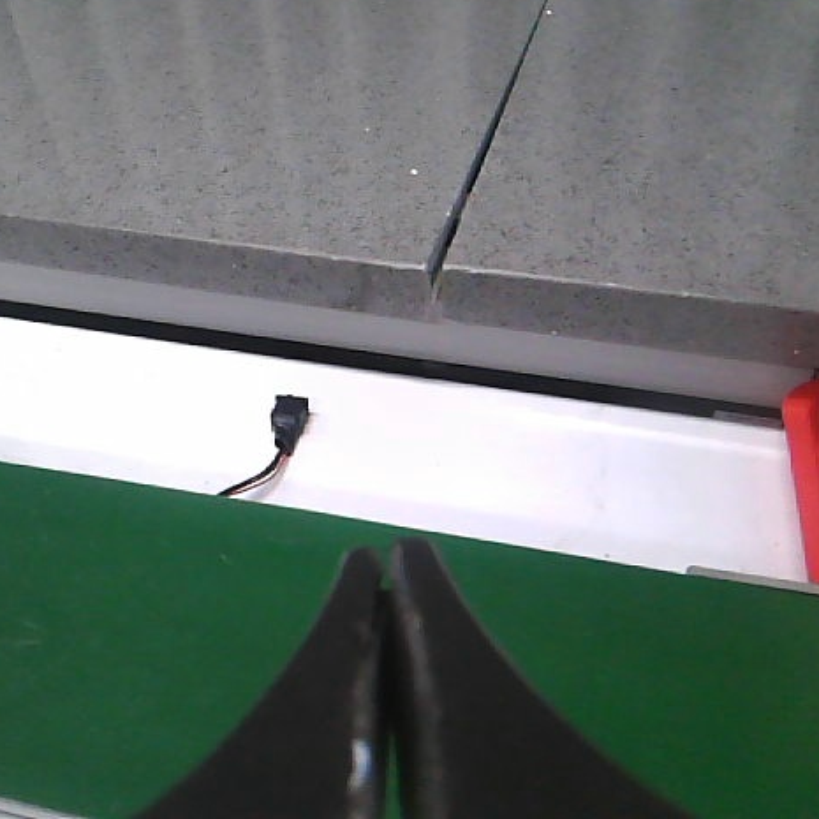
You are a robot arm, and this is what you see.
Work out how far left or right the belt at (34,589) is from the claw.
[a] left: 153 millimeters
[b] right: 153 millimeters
[a] left: 153 millimeters
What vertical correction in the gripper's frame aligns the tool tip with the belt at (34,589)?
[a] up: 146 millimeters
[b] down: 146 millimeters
[b] down: 146 millimeters
